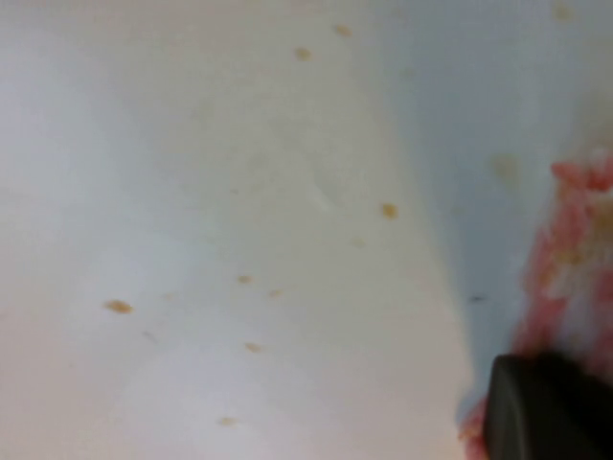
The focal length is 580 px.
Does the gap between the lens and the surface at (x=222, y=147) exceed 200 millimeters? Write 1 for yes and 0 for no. 0
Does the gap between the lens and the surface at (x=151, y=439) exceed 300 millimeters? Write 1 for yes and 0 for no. 0
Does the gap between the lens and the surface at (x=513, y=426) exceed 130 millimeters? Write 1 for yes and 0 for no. 0
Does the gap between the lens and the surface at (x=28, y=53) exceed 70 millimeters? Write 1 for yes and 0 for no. 1
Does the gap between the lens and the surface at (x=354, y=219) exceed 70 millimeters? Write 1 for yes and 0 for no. 1
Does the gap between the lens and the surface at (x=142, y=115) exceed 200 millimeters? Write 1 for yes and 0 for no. 0
